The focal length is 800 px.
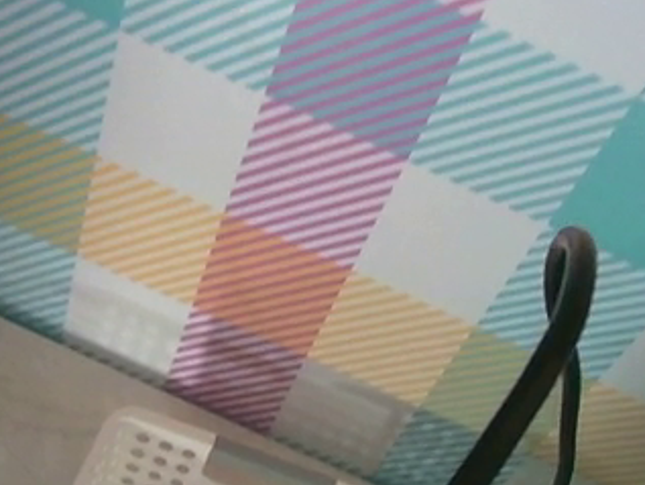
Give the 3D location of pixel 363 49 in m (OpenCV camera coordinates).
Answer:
(0.021, -0.099, 0.425)

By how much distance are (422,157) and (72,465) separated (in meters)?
0.304

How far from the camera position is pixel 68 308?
58.8 cm

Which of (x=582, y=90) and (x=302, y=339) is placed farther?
(x=302, y=339)

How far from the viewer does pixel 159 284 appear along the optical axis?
1.816ft

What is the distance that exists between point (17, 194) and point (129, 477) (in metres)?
0.203

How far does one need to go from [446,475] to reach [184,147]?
313 mm

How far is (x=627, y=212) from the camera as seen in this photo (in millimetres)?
440

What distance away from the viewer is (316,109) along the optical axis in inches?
17.72

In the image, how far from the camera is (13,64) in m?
0.482

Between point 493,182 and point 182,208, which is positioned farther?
point 182,208

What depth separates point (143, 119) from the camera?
481 millimetres

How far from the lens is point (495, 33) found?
403 millimetres

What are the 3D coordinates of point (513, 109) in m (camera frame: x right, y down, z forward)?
(0.099, -0.068, 0.423)

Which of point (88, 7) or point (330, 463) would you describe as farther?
point (330, 463)

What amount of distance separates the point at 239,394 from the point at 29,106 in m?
0.250

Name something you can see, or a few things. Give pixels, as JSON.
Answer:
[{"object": "thin black cable", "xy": [483, 457]}]

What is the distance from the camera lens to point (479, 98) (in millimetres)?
424
